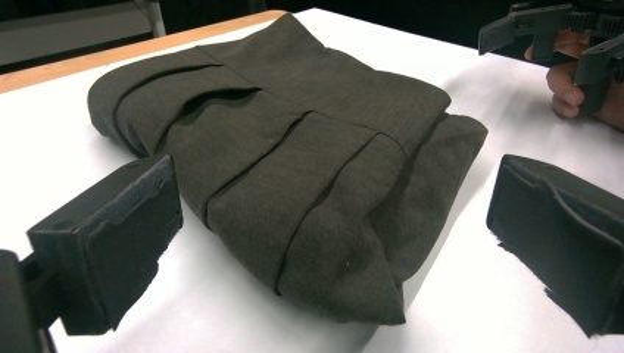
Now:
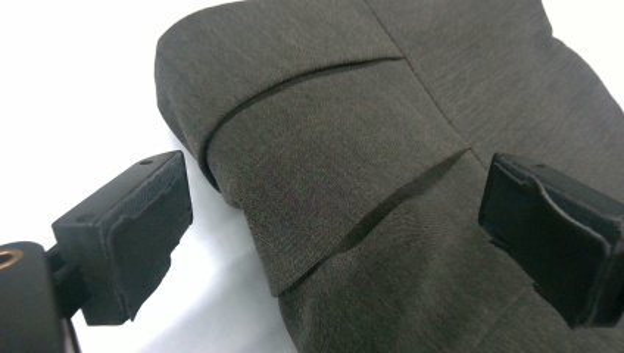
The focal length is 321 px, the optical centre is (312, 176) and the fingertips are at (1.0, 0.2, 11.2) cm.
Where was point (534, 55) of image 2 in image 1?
[314, 56]
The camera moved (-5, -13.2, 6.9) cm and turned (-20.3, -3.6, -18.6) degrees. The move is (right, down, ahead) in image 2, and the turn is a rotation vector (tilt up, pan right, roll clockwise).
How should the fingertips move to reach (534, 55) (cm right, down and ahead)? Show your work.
Same point in image 1: (314, 56)
Lens distortion: small
With the camera's turn undone = (314, 56) rotated by (20.3, 3.6, 18.6) degrees = (406, -87)
Disparity in y = -87 − 55 = -142 px
Pixels from centre = -87 − 176 = -263 px
Depth = (focal length × move down − pixels from centre × move ahead) ÷ disparity = (321 × (-13.2) − (-263) × 6.9) ÷ (-142) = (-4237.2 − (-1814.7)) ÷ (-142) = -2422.5 ÷ (-142) = 17.1 cm
Right of the camera ≈ 12.0 cm
Down from the camera ≈ -6.6 cm
From the fingertips = (right, down, depth) − fingertips = (12.0, -6.6, 17.1) − (1.0, 0.2, 11.2) = (11.0, -6.8, 5.9) cm
Between the fingers? no
